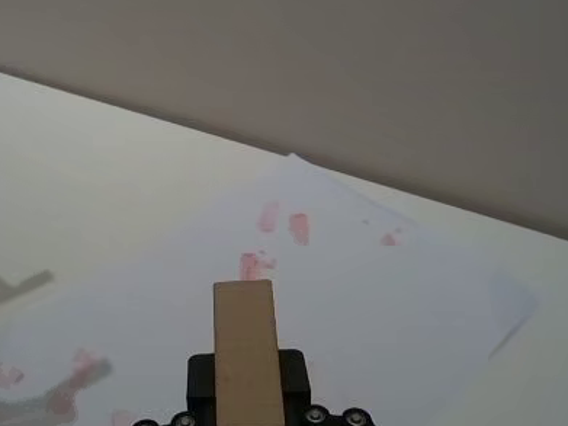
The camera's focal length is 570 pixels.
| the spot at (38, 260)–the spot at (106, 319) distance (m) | 0.074 |
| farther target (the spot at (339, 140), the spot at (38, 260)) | spot at (339, 140) |
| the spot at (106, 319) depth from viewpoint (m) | 0.342 |
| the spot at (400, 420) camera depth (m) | 0.306 |
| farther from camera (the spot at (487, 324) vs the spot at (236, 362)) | spot at (487, 324) |
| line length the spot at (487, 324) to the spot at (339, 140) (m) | 0.176 |
